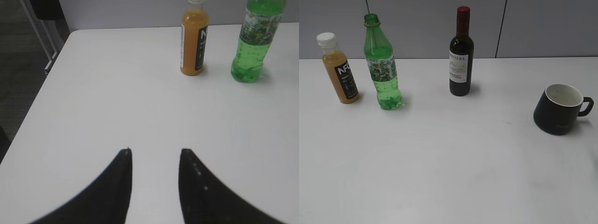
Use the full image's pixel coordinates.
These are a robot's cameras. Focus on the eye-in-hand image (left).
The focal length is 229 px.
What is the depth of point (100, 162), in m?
0.367
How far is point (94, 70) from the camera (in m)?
0.524
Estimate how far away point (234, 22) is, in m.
0.639
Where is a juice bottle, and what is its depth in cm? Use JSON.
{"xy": [194, 39], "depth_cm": 43.8}
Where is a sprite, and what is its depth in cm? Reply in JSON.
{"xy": [255, 44], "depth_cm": 40.7}
